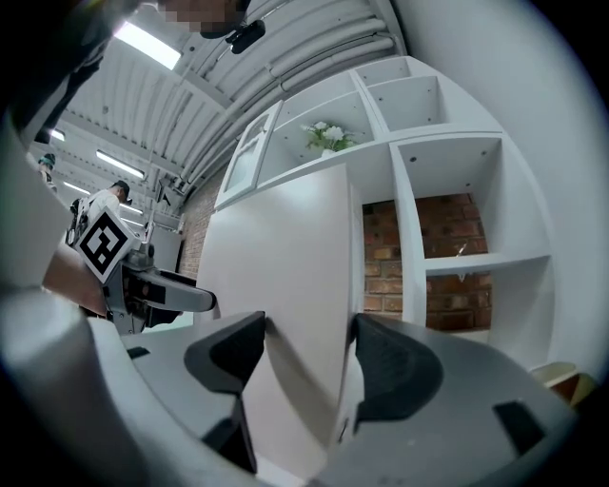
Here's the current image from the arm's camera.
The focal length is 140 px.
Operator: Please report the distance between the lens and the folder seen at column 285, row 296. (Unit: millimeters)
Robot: Approximately 97 millimeters.
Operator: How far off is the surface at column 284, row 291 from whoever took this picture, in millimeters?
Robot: It's roughly 98 millimeters from the lens.
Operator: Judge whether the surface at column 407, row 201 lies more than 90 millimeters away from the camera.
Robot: Yes
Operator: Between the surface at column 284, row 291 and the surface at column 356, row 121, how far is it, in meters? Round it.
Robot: It comes to 0.65 meters.
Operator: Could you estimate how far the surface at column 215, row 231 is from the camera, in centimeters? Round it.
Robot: Its depth is about 16 centimeters.
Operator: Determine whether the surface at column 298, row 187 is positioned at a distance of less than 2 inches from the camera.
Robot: No
